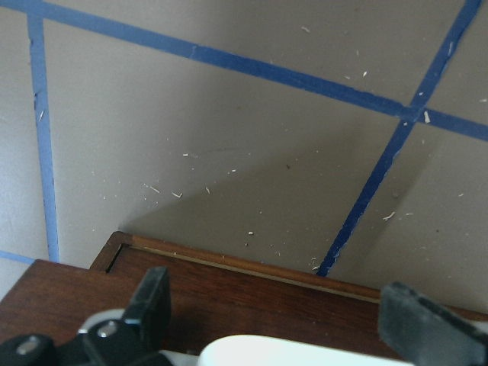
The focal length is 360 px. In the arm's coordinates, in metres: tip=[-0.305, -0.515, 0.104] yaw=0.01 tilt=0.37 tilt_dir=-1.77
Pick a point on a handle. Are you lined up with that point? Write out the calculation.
Handle: at (290, 351)
Going straight down, the gripper lands at: (280, 154)
Gap right in the image: about 0.007 m
Gap up in the image: about -0.057 m
Image right, in the arm's axes = (cos(yaw), sin(yaw)) = (cos(0.01), sin(0.01)) = (1.000, 0.010)
Image up, in the arm's axes = (-sin(yaw), cos(yaw)) = (-0.010, 1.000)
Move = gap right * image right + gap up * image up = 0.007 * (1.000, 0.010) + (-0.057) * (-0.010, 1.000) = (0.008, -0.057) m
New position = tip + move = (-0.305, -0.515) + (0.008, -0.057) = (-0.297, -0.572) m
Distance to move = sqrt(0.008^2 + (-0.057)^2) = 0.058 m
Lined up (within 0.02 m)? 0.058 >= 0.02, so no
